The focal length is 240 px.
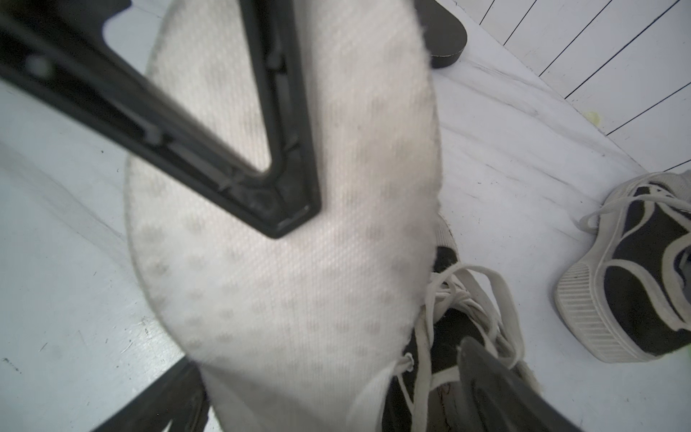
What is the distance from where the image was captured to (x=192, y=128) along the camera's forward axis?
1.92 inches

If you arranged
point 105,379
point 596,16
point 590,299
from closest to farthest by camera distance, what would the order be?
point 105,379, point 590,299, point 596,16

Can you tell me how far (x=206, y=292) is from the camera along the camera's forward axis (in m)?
0.061

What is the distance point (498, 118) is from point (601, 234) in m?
0.188

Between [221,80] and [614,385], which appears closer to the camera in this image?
[221,80]

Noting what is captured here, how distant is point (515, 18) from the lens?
388 mm

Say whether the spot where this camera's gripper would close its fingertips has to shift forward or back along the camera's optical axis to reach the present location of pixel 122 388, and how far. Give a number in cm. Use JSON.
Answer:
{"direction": "forward", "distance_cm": 8.6}

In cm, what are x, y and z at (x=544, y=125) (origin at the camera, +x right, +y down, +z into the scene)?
(31.9, -12.8, 36.8)

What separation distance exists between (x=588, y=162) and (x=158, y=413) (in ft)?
1.699

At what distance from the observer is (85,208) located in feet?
0.745

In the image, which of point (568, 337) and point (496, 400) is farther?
point (568, 337)

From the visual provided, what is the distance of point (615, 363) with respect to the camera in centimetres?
24.2

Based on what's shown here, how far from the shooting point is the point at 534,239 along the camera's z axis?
28.4cm

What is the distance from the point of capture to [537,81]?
402mm

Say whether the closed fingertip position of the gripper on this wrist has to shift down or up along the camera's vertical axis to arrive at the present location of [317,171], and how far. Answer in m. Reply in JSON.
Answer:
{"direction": "up", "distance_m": 0.060}

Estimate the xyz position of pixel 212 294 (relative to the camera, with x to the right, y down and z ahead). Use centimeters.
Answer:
(-3.1, 1.9, 6.2)

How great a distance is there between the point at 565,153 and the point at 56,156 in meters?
0.625

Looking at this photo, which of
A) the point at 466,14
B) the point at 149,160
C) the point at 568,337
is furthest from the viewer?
the point at 466,14

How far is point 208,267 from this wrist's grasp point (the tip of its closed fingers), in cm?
6.2

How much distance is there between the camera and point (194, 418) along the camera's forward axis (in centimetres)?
8.3

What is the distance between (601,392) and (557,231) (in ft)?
0.503

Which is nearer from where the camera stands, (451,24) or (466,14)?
(451,24)

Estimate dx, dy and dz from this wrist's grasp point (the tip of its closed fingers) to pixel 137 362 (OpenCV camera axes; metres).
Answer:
(-0.155, 0.056, 0.093)

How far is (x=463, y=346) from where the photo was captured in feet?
0.300

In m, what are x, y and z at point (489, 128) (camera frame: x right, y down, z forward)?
(0.221, -0.116, 0.347)

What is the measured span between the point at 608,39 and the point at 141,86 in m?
0.528

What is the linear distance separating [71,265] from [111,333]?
2.73 inches
